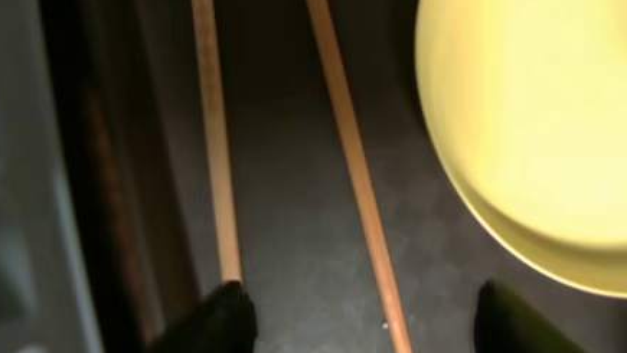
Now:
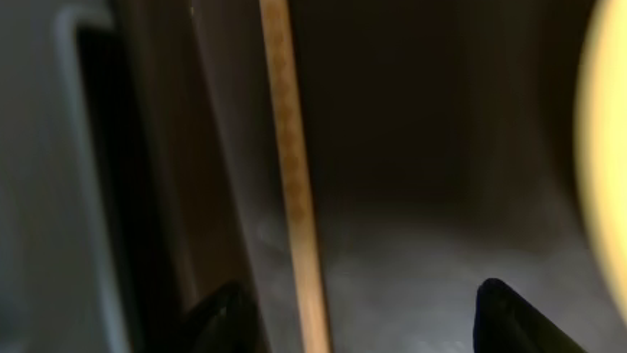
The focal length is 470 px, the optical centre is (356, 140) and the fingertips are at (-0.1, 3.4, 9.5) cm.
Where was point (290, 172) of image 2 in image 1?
[207, 75]
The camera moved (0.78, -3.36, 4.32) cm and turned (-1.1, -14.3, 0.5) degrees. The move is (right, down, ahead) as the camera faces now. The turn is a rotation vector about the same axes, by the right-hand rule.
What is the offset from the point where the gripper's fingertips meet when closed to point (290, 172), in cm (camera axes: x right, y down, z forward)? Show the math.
In image 1: (207, 75)
Lens distortion: small
With the camera's turn undone = (207, 75) rotated by (1.1, 14.3, -0.5) degrees = (328, 70)
Parallax in y = 70 - 172 = -102 px
Pixels from centre = 70 - 140 = -70 px
Depth = (focal length · move down - pixels from centre · move ahead) / parallax = (470 · (-3.36) - (-70) · 4.32) / (-102) = (-1579.2 - (-302.4)) / (-102) = -1276.8 / (-102) = 12.5 cm
Right of the camera = (x - centre x) · depth / focal length = (290 - 356) · 12.5 / 470 = -1.8 cm
Down from the camera = (y - centre y) · depth / focal length = (172 - 140) · 12.5 / 470 = 0.9 cm
From the fingertips = (right, down, depth) - fingertips = (-1.8, 0.9, 12.5) - (-0.1, 3.4, 9.5) = (-1.7, -2.5, 3.0) cm
Between the fingers? no
